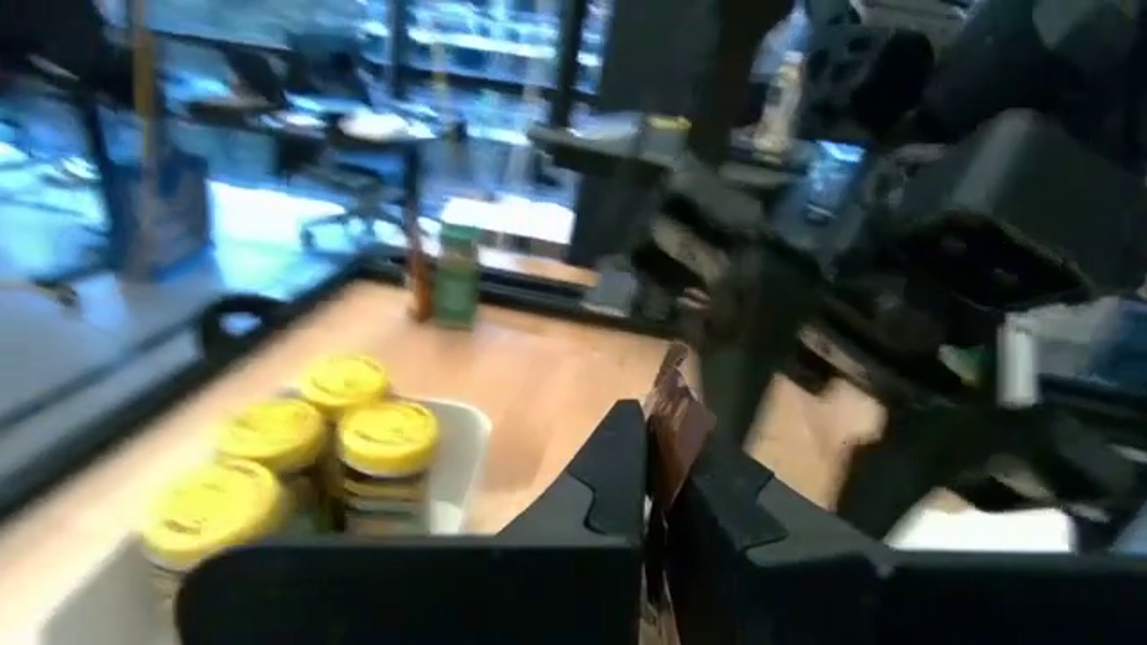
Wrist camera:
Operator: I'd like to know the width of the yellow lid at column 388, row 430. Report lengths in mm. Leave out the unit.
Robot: 47
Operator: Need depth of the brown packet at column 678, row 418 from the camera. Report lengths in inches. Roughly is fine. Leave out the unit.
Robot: 3
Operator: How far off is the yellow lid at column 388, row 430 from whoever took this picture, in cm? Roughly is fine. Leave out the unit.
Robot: 29
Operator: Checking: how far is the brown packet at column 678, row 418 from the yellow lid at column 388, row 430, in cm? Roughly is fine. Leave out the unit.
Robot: 23
